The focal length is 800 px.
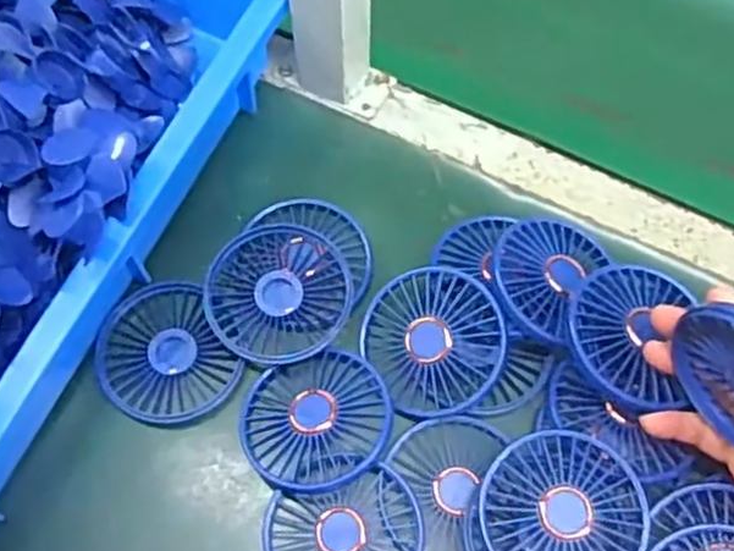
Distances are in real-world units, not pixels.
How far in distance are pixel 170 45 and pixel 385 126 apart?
159mm

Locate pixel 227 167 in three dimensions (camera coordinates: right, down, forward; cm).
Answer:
(-9.4, -7.2, 53.7)

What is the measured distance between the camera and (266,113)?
55.4 cm

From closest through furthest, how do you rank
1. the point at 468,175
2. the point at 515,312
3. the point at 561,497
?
the point at 561,497
the point at 515,312
the point at 468,175

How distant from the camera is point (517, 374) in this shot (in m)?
0.481

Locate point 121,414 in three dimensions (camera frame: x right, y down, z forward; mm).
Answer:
(-145, 82, 464)

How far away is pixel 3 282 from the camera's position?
408mm

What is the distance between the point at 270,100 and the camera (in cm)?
55.6

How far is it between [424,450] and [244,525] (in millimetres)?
112

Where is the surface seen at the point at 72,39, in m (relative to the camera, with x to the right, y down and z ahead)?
(-0.174, -0.139, 0.471)

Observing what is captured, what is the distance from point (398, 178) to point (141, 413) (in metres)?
0.225

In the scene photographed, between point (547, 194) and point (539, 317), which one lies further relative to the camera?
point (547, 194)

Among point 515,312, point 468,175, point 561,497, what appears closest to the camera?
point 561,497

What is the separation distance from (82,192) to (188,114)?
8.2 cm

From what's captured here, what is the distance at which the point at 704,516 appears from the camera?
0.425m

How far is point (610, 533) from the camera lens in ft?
1.399

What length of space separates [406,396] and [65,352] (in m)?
0.207

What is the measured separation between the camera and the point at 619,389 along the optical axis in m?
0.432

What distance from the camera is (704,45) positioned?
1.994 feet

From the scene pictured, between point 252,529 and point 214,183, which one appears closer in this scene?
point 252,529

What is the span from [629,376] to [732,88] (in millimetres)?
288

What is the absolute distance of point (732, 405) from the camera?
415 mm

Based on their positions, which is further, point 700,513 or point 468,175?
point 468,175
